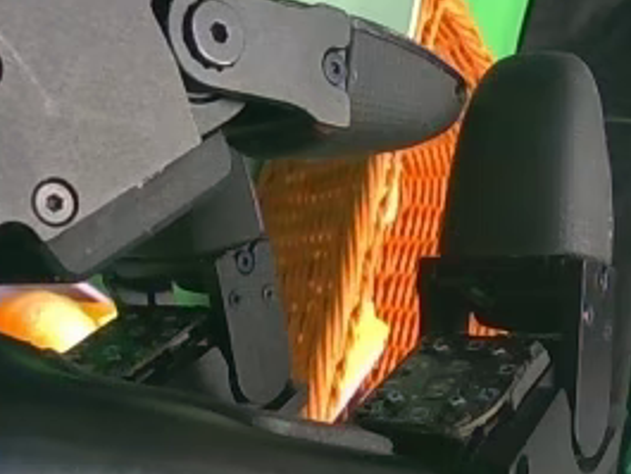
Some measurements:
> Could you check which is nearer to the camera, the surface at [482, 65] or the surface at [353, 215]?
The surface at [353, 215], I think.
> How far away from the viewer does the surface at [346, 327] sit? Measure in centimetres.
The camera is 36.3 cm from the surface at [346, 327].
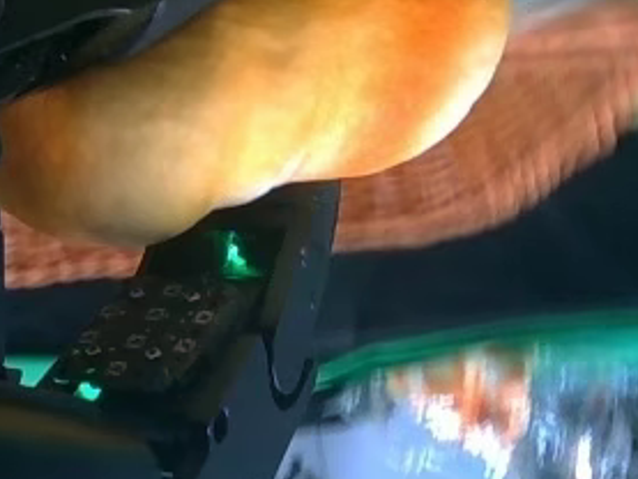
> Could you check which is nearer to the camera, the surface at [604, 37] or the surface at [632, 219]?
The surface at [604, 37], I think.
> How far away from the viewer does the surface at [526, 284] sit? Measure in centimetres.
The camera is 83.7 cm from the surface at [526, 284].
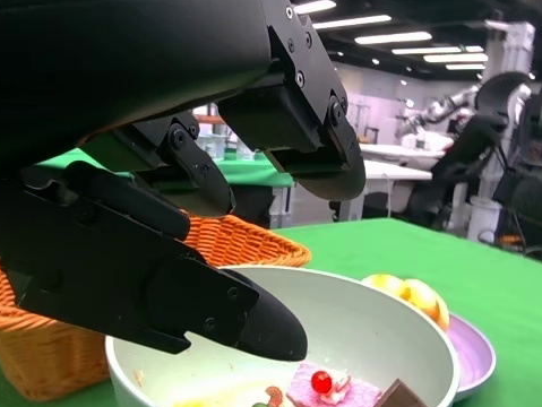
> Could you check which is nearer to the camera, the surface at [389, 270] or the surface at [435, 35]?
The surface at [389, 270], I think.
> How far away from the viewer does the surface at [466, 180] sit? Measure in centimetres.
The camera is 207.1 cm from the surface at [466, 180].
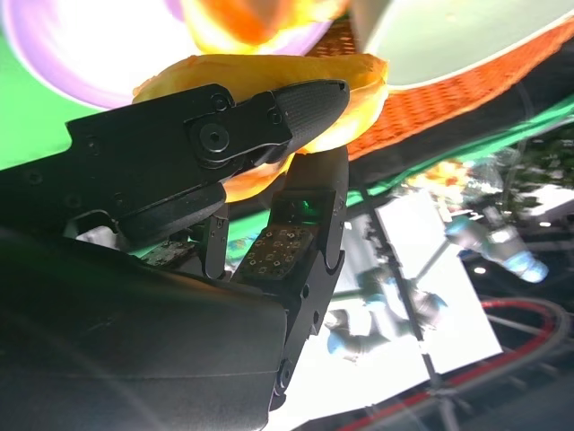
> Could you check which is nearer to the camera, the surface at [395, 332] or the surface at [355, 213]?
The surface at [355, 213], I think.
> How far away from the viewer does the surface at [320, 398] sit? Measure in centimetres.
The camera is 197.0 cm from the surface at [320, 398].
